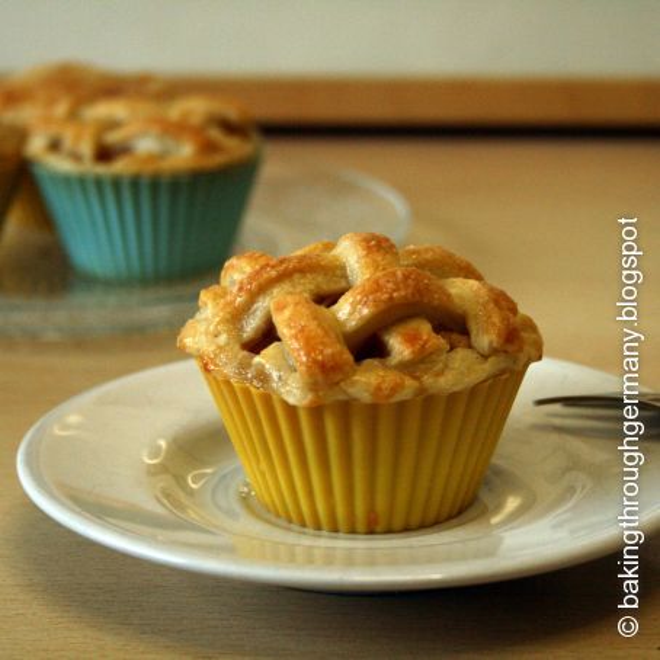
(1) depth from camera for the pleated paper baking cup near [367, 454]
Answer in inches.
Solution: 16.9 in
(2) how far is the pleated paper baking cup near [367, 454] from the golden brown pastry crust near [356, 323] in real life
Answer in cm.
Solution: 2.8 cm
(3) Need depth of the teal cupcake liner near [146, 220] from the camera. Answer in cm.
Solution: 67.1 cm
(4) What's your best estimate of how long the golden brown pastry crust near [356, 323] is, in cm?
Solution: 7.2 cm
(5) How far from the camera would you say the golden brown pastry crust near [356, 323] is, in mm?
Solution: 424 mm
